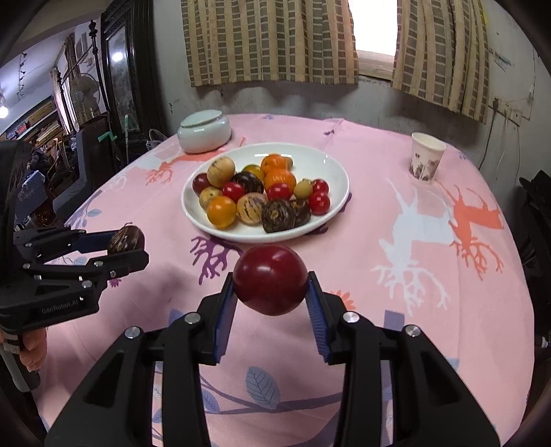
Question: How much distance separates the camera from the glossy dark red round fruit at (270, 275) in m? Use a full sentence.
Answer: The depth of the glossy dark red round fruit at (270, 275) is 0.101 meters.

Question: Would the glossy dark red round fruit at (270, 275) make it through a 0.07 meters-wide passage? True or false?
Answer: true

Question: Of the white plate at (310, 163) and the pale ceramic jar at (205, 131), which one is farther from the camera? Use a full sentence.
Answer: Between the pale ceramic jar at (205, 131) and the white plate at (310, 163), the one lying at greater depth is the pale ceramic jar.

Question: In three-dimensional space, how far apart are the white plate at (310, 163) and the pale ceramic jar at (205, 131) in m? Use a full sentence.
Answer: The distance from the white plate at (310, 163) to the pale ceramic jar at (205, 131) is 0.260 meters.

